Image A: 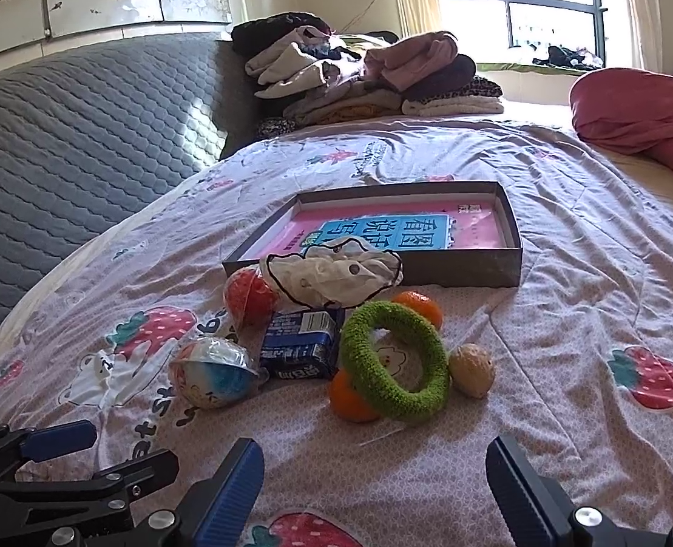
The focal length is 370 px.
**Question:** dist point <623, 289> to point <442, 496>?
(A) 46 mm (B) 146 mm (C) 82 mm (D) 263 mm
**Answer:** D

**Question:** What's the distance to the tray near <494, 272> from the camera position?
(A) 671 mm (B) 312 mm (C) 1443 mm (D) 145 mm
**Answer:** B

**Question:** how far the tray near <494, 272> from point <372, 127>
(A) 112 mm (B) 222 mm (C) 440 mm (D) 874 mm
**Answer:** D

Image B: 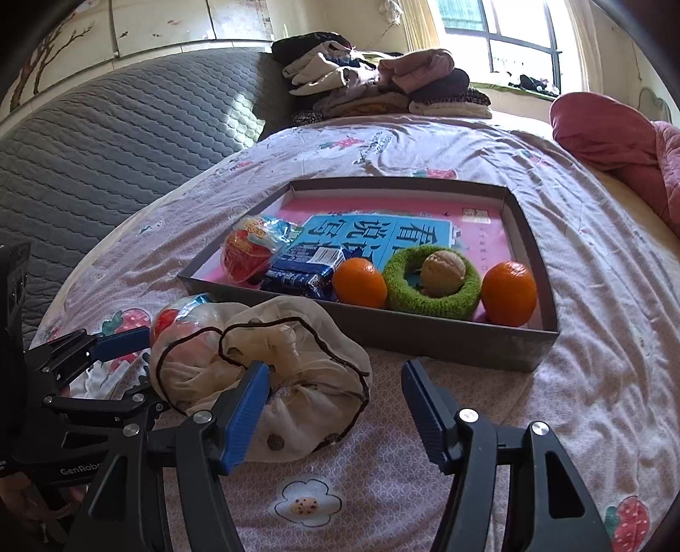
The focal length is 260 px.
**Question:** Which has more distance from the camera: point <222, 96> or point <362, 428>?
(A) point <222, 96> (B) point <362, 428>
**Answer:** A

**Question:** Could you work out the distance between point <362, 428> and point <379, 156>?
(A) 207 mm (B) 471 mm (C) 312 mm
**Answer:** B

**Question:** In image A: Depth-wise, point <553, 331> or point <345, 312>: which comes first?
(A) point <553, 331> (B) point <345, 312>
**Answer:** A

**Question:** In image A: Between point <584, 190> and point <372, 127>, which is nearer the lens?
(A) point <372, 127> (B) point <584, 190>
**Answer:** B

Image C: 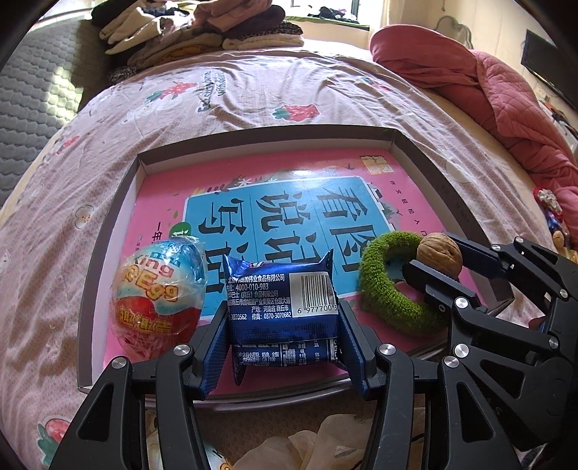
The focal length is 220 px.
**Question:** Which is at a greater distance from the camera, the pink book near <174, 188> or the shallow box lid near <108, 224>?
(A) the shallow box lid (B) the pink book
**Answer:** B

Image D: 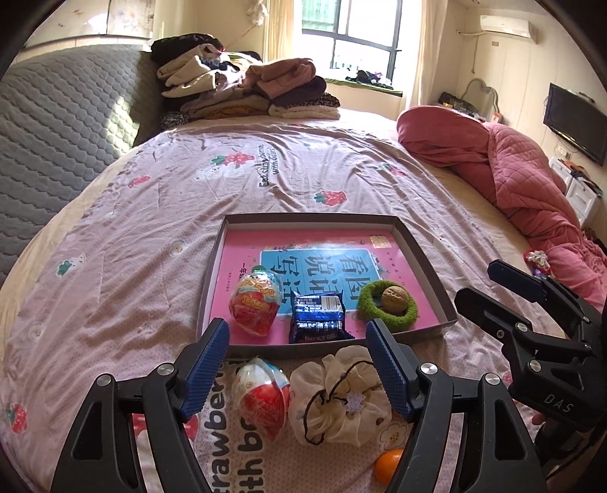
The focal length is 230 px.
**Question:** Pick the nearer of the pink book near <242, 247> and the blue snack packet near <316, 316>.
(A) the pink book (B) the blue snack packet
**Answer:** B

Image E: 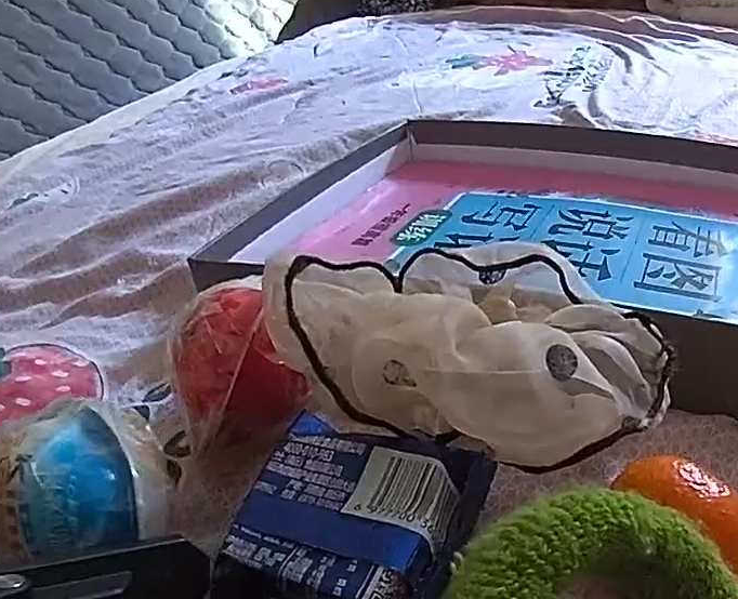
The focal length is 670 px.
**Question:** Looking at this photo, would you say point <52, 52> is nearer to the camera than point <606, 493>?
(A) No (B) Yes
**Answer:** A

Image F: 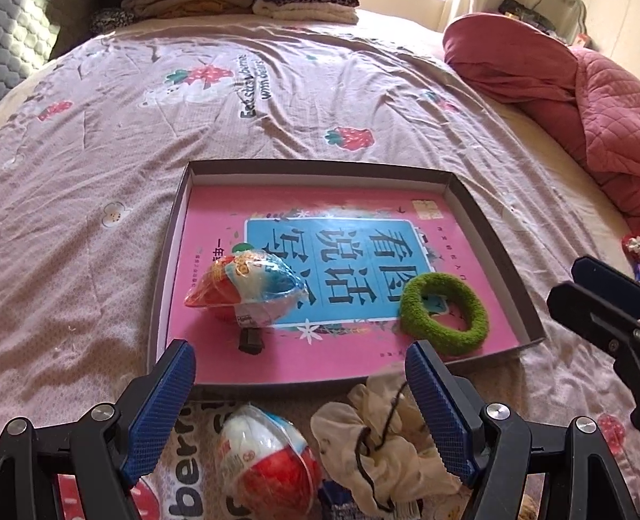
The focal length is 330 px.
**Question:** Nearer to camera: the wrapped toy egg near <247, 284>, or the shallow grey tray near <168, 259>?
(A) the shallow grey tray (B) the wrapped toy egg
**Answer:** B

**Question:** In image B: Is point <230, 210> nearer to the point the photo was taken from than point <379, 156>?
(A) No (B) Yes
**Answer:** B

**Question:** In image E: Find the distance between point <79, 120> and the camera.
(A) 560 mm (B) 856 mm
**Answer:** B

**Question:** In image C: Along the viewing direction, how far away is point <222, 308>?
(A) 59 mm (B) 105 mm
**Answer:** B

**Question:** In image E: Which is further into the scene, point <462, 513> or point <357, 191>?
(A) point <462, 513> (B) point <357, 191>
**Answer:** B

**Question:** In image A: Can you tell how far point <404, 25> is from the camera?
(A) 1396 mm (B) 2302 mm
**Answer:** B

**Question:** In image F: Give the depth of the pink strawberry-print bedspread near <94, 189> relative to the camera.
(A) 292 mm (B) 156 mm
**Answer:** A

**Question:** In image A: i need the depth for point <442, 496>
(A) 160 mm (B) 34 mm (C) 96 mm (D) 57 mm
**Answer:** A

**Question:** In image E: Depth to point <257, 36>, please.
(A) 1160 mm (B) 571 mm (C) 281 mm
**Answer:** A

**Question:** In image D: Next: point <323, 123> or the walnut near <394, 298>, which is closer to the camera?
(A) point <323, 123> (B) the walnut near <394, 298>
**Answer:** B

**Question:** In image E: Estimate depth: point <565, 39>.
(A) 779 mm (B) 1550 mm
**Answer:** A

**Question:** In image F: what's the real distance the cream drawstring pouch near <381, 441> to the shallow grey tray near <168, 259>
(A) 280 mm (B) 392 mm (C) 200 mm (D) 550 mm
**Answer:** C

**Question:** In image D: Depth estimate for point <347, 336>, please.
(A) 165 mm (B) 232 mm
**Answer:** B

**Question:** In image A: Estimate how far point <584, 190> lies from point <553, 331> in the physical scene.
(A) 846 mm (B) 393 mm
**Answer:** B

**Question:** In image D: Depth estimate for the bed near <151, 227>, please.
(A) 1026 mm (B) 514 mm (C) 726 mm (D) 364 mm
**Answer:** D

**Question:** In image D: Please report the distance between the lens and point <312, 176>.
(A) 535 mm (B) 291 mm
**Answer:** A

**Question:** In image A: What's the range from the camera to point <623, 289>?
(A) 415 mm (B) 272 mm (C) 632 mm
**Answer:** B

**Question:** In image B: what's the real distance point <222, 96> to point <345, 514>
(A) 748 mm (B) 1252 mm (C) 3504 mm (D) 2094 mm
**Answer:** B

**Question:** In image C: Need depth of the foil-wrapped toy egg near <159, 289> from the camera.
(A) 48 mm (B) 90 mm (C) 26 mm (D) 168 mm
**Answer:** B

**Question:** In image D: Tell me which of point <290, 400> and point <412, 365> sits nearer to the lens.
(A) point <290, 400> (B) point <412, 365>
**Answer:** B

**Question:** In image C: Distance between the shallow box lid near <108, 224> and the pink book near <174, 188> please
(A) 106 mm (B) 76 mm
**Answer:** B

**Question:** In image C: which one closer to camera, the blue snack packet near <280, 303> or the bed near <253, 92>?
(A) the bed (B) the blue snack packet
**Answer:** B

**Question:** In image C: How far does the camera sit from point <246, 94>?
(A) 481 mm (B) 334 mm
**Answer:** B

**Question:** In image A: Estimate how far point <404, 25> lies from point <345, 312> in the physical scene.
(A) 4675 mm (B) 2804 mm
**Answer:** B

